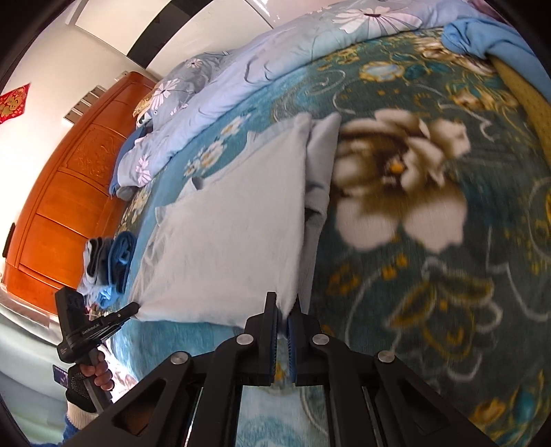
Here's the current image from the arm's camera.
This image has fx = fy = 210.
1. From the camera's point of view, is pixel (236, 127) more than 20 cm away?
yep
2. Pixel (415, 89) and pixel (379, 87): which is further from the camera?
pixel (379, 87)
3. Of pixel (412, 139) and pixel (212, 84), which one is farther from the camera?
pixel (212, 84)
4. how far away is pixel (412, 139) from pixel (236, 127)
In cm, please.
35.9
5. Camera distance of pixel (297, 215)? In cm, please.
15.4
6. What's the length of the vector from pixel (415, 89) to pixel (212, 84)? In cm, please.
74.2
7. Give an estimate of the distance between pixel (297, 215) and pixel (251, 406). In cm, please.
17.0
